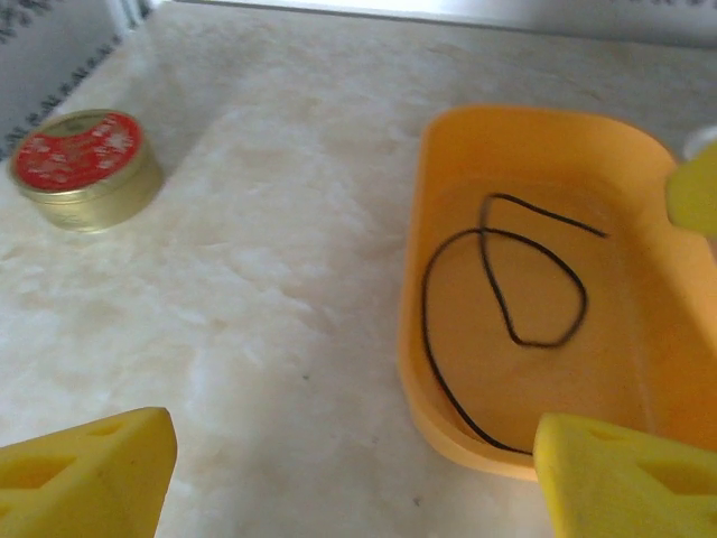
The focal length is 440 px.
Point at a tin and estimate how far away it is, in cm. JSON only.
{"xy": [78, 168], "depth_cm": 31.2}
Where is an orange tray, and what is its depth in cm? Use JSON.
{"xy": [448, 147], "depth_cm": 31.8}
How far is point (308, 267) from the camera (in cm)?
30.8
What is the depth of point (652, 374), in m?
0.251
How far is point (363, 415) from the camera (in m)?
0.247
